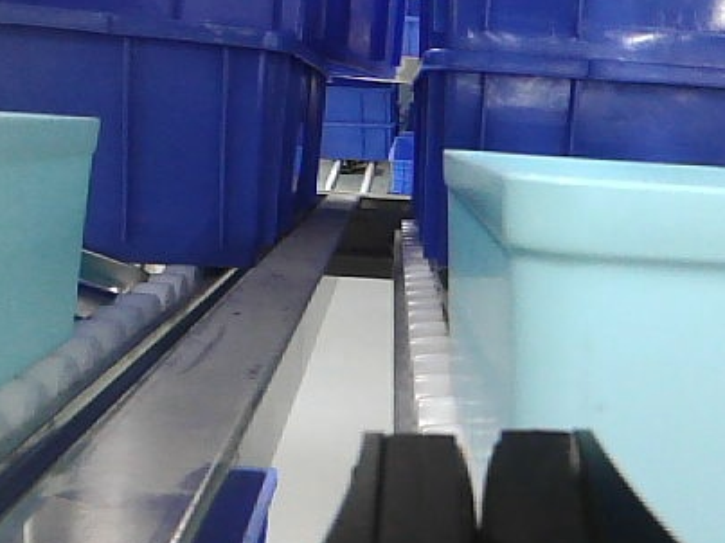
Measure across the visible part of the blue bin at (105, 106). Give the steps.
Actual size ~ 15.9 cm
Opposite edges: (91, 248), (114, 19)
Apparent size = sqrt((114 - 91)**2 + (248 - 19)**2) = 230 px
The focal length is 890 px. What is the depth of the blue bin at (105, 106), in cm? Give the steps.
Distance = focal length * actual size / apparent size = 890 * 15.9 / 230 = 61.5 cm
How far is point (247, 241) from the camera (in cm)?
65.0
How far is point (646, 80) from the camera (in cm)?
61.2
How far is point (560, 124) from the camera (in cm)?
62.9
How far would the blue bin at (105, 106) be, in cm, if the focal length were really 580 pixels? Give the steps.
Distance = focal length * actual size / apparent size = 580 * 15.9 / 230 = 40.1 cm
